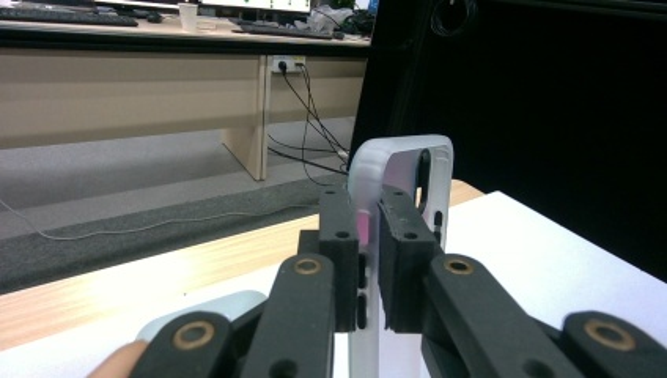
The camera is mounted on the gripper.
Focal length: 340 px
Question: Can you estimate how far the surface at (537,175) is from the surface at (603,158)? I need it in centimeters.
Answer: Looks like 19.2 centimeters.

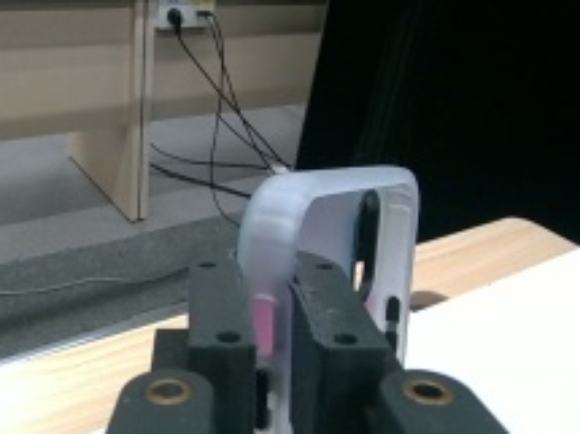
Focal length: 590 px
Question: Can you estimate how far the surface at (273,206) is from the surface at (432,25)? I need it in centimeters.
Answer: Looks like 140.2 centimeters.

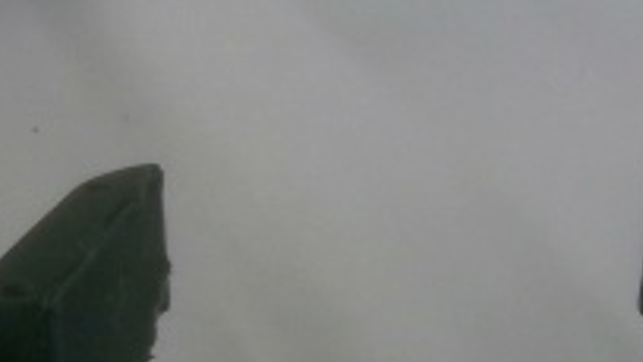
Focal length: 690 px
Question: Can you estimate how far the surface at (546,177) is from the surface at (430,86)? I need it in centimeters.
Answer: Looks like 5.7 centimeters.

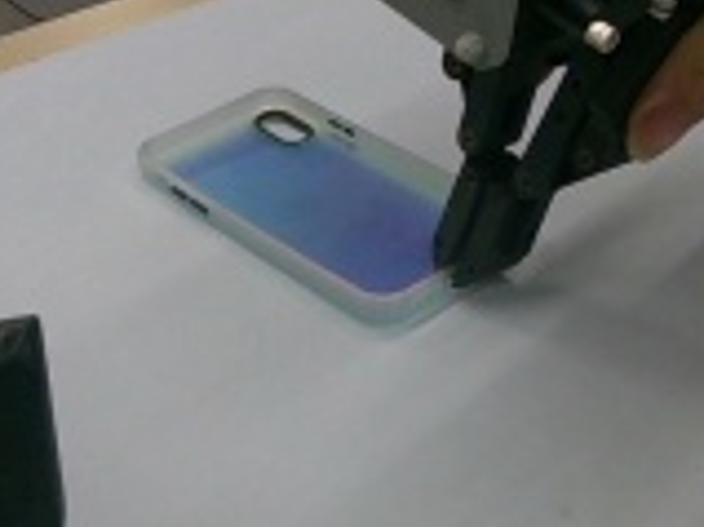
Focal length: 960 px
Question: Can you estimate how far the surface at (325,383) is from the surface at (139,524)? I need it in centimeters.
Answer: Looks like 6.7 centimeters.

